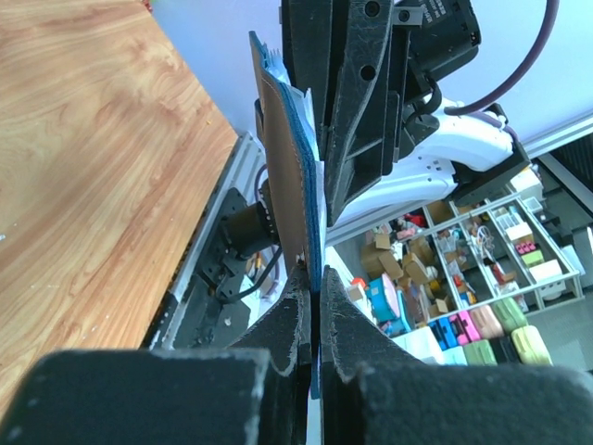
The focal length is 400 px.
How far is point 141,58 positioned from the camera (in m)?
0.562

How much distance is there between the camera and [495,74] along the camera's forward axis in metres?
0.703

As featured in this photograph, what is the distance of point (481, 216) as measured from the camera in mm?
5127

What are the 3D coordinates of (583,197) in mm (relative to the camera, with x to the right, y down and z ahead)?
(3443, -308, 4572)

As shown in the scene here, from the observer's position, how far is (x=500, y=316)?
4013mm

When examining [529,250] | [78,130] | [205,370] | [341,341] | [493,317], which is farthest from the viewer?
[529,250]

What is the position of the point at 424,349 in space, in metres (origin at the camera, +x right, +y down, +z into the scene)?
(1.215, 1.205, 3.701)

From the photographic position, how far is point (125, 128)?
1.547 ft

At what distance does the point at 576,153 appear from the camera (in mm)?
4730

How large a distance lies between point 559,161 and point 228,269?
5.807 m

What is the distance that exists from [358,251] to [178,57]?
152.18 inches

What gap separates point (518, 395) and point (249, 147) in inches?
30.69

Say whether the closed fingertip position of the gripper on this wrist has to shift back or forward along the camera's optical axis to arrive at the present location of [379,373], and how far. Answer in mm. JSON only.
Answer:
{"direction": "back", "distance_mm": 115}

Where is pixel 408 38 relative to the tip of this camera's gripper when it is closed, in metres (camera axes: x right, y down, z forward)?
(0.057, -0.125, 0.078)

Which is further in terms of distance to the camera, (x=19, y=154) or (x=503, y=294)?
(x=503, y=294)

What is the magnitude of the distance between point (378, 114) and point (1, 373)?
282 millimetres

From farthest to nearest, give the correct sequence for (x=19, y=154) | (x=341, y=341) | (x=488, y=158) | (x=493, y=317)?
1. (x=493, y=317)
2. (x=488, y=158)
3. (x=19, y=154)
4. (x=341, y=341)

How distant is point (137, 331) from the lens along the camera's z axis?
365 millimetres

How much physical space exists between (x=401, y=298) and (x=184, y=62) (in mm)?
3874

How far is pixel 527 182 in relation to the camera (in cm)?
495.6

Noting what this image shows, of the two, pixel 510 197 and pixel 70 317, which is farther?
pixel 510 197

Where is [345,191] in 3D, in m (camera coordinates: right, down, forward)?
(0.026, -0.017, 0.214)

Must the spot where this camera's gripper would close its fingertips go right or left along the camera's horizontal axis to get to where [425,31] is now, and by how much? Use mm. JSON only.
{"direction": "right", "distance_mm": 82}

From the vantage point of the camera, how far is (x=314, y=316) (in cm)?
10.2

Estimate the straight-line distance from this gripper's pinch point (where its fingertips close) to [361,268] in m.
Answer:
4.281

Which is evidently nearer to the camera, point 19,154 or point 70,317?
point 70,317

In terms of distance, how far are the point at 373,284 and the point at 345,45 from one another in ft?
13.342
